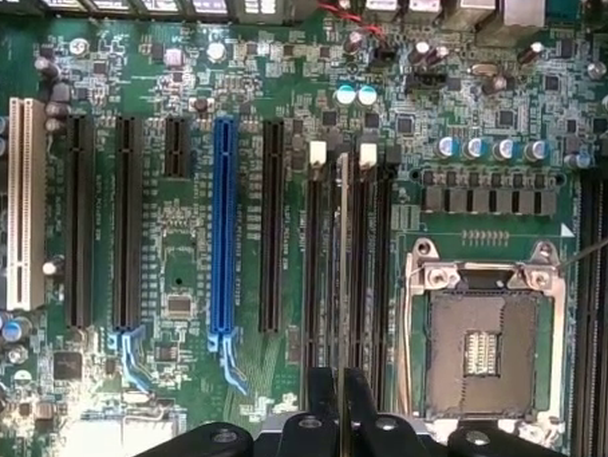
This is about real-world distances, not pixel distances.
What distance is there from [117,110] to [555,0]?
0.641 feet

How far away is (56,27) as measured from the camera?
0.726 ft

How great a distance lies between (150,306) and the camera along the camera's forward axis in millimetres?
229

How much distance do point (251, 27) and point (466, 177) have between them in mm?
116

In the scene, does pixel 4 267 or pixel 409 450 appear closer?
pixel 409 450

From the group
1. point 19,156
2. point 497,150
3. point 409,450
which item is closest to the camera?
point 409,450

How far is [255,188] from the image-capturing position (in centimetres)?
23.0

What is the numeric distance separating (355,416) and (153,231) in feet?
0.463

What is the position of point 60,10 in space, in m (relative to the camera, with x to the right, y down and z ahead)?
(-0.102, -0.091, 0.216)

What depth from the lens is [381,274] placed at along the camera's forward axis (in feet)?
0.761

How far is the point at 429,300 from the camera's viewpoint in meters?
0.234

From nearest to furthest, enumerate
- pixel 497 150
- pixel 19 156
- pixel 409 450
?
pixel 409 450, pixel 19 156, pixel 497 150

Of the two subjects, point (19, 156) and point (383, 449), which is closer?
point (383, 449)

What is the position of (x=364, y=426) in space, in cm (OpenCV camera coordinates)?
(1.3, 4.1, 11.0)

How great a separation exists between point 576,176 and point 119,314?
210 millimetres

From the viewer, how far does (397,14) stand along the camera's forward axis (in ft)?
0.747

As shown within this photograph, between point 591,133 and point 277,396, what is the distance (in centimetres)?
18.4

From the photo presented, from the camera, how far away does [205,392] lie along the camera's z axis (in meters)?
0.231

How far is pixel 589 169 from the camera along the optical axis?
23.4 centimetres

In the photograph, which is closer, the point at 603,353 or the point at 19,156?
the point at 19,156

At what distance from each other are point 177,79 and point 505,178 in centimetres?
15.1

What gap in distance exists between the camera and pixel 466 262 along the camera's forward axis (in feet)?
0.769

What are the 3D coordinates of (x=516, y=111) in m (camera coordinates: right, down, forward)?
(0.095, -0.052, 0.236)
